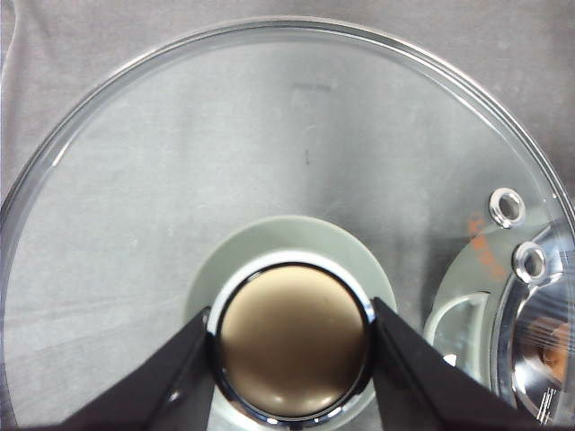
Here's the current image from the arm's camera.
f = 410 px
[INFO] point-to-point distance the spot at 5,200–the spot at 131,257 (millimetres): 271
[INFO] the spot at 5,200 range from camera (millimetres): 155
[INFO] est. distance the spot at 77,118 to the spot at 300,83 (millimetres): 322
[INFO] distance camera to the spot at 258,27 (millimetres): 161
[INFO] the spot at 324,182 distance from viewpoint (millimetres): 428
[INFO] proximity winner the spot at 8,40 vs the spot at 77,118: spot at 77,118
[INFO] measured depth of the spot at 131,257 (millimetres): 415
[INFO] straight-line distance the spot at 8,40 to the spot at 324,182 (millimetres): 388
